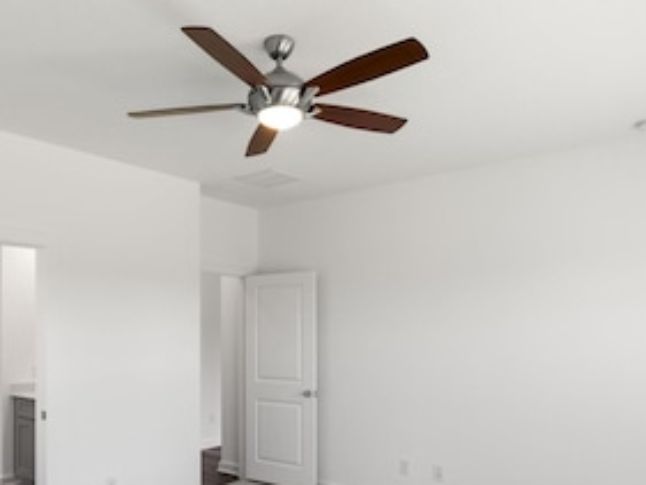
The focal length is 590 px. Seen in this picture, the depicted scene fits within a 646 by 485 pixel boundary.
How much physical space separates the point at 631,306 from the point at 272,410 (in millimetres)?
3060

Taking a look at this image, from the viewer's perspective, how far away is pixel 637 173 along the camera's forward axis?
4123 millimetres

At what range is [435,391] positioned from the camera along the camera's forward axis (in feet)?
15.5

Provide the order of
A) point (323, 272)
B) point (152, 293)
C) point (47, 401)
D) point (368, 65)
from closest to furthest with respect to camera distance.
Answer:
point (368, 65), point (47, 401), point (152, 293), point (323, 272)

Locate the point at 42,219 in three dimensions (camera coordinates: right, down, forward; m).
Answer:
(-1.88, -0.14, 3.78)

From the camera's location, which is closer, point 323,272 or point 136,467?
point 136,467

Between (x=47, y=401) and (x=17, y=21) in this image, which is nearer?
(x=17, y=21)

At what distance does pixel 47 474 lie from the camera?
351 centimetres

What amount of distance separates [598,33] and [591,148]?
173 cm

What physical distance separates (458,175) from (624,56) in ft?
6.35

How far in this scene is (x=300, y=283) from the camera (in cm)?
542

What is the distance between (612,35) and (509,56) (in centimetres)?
40

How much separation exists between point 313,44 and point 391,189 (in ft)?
8.56

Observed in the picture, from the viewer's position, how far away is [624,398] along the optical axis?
3.97 metres

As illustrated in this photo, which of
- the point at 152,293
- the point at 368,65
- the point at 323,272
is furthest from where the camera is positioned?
the point at 323,272

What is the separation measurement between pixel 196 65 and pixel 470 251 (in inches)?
107

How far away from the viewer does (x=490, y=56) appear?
290 centimetres

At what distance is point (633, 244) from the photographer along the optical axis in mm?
4080

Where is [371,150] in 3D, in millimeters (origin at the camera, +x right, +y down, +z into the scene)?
(298, -591, 4233)

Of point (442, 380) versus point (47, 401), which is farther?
point (442, 380)

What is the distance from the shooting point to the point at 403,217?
5090 millimetres

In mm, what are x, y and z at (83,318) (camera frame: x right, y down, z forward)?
(-1699, 545, 3945)

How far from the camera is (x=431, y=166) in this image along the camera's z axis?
4714 millimetres
